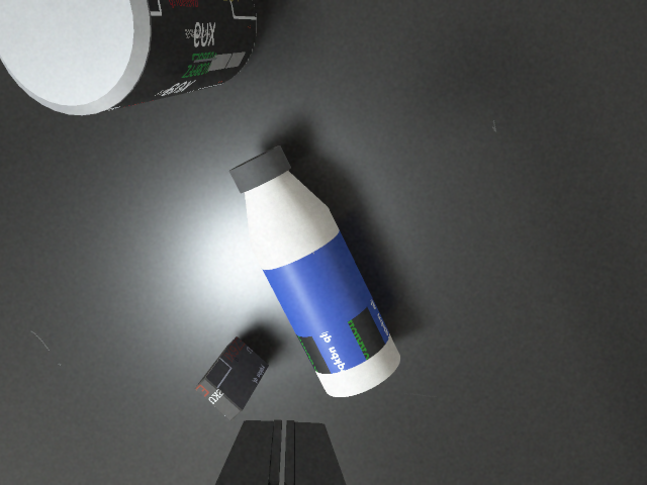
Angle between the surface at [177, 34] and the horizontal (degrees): 90
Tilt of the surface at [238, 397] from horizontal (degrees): 89
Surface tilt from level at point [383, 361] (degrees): 56
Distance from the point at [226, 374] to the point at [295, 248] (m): 0.10
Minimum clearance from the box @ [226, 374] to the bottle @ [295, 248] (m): 0.04
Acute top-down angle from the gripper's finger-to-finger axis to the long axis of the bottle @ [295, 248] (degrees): 60
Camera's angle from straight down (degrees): 23
